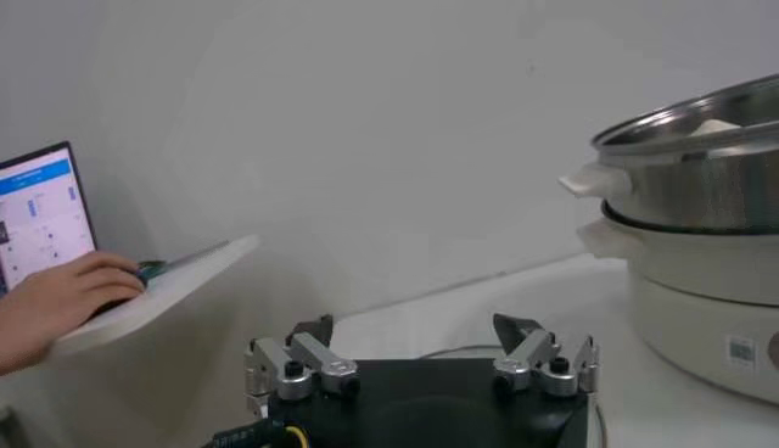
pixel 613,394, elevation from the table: 0 mm
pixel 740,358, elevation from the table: 50 mm
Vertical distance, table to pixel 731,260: 129 mm
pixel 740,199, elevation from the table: 175 mm
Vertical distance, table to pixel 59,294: 237 mm
